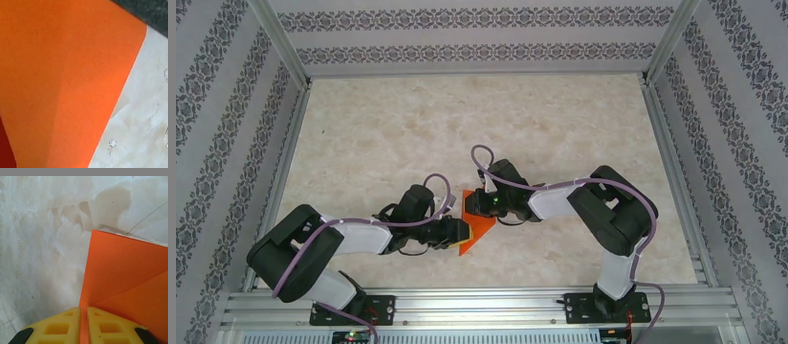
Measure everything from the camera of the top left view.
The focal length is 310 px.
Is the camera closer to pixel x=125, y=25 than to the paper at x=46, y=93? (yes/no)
No
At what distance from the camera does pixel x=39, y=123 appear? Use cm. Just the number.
10.0
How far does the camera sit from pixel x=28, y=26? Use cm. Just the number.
9.1
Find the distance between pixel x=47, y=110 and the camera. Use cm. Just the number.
10.2
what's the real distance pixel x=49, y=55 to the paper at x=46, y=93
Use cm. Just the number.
1.2
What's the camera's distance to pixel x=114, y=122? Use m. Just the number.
0.135
